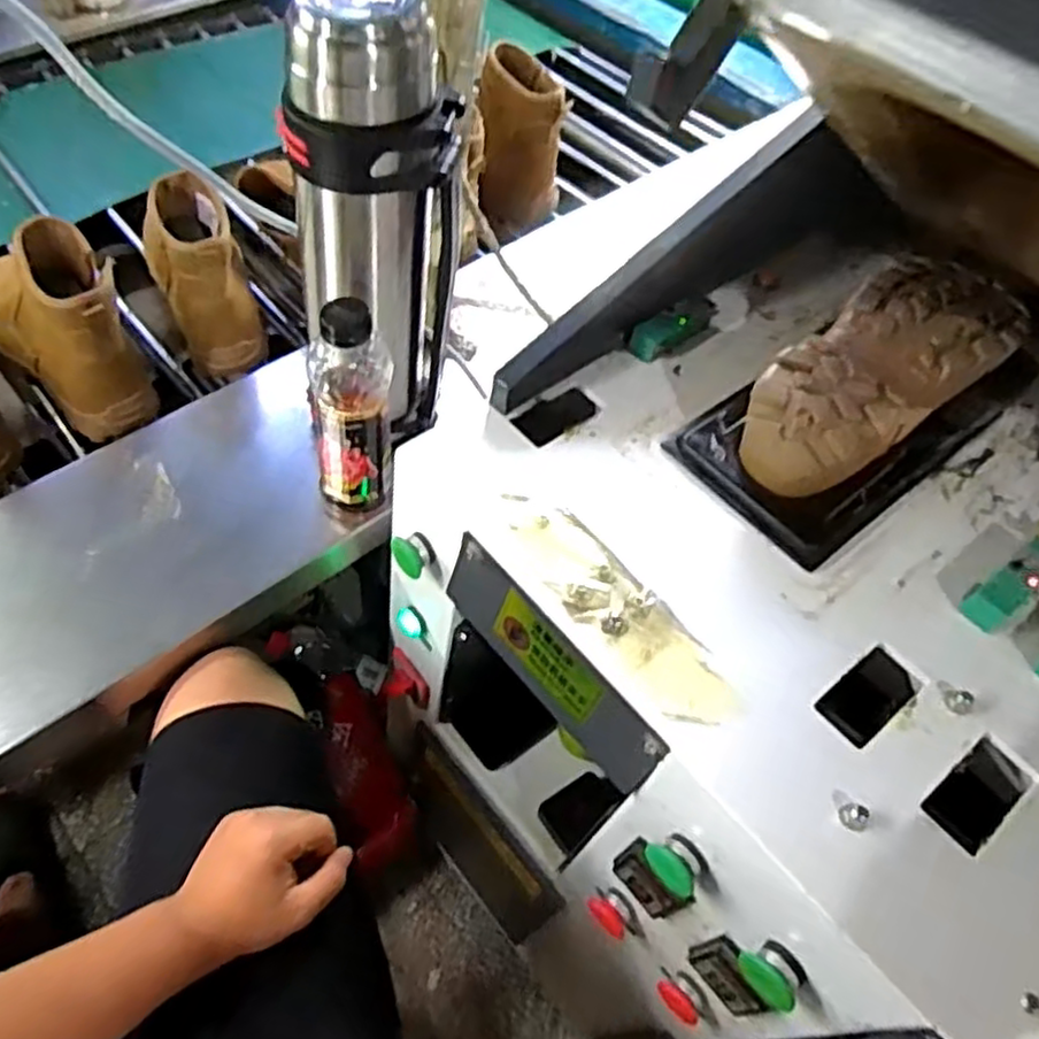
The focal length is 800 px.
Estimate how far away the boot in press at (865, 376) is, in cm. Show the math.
Edges: (744, 470), (991, 280)
True span ≈ 24.5 cm
Span in pixels = √((991 - 744)² + (470 - 280)²) = 312 px
Distance from the camera = focal length × true span / span in pixels = 800 × 24.5 / 312 = 62.8 cm
